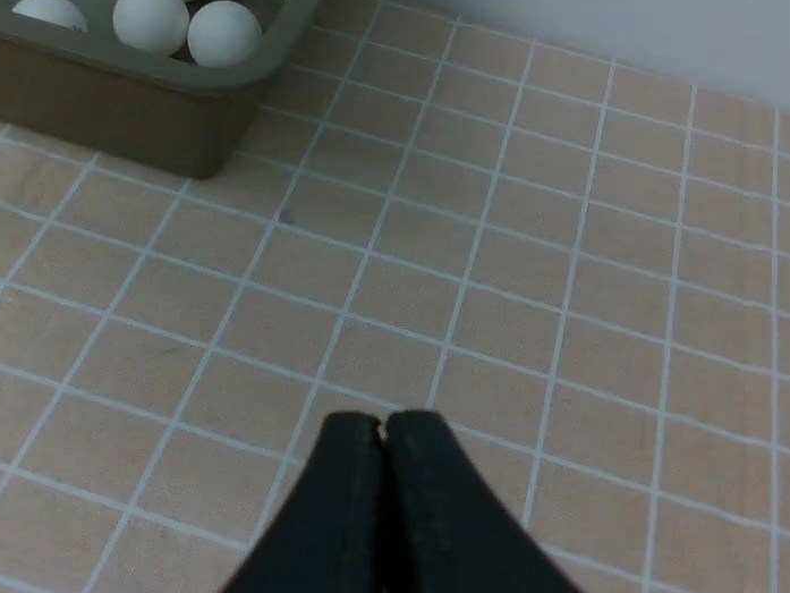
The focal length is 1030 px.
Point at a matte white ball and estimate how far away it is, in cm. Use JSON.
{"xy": [222, 36], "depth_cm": 54.3}
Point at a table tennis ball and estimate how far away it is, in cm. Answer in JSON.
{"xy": [152, 17], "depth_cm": 54.8}
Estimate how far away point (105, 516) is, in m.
0.383
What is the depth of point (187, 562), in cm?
37.4
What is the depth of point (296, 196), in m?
0.506
